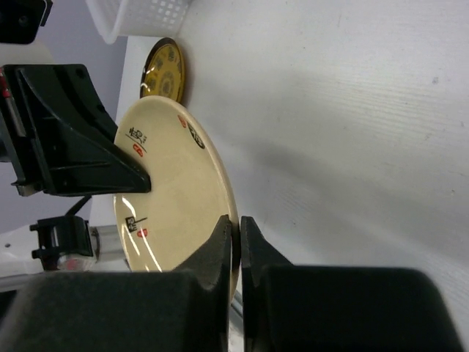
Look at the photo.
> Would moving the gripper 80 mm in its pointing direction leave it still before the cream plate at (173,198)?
no
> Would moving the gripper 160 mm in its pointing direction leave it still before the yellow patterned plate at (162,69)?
yes
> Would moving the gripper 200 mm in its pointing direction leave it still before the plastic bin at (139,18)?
yes
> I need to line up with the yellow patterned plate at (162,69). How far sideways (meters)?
Approximately 0.124 m to the left.
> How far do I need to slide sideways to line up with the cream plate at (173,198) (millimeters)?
For the cream plate at (173,198): 44 mm to the left.
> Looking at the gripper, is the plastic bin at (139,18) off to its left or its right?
I'd say left.
